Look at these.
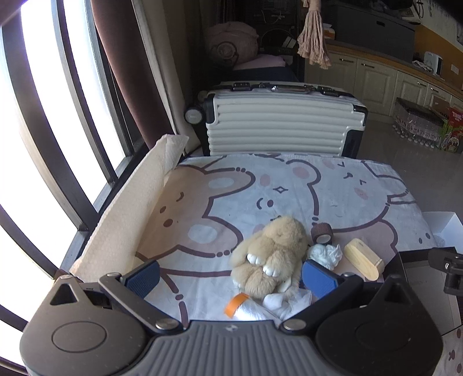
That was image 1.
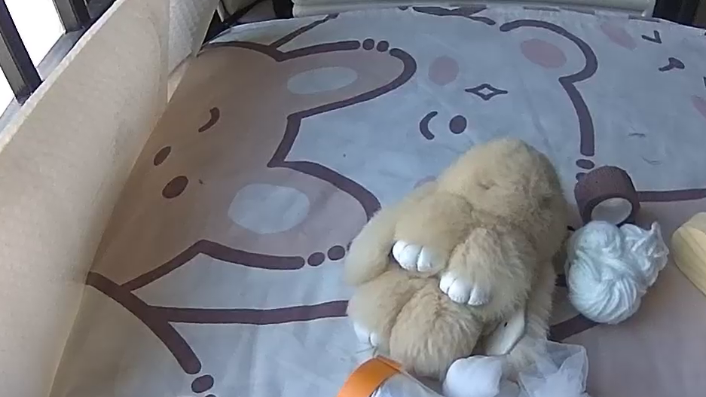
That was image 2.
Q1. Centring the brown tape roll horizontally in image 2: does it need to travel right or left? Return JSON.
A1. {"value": "left"}

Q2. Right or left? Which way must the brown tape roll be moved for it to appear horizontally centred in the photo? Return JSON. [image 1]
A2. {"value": "left"}

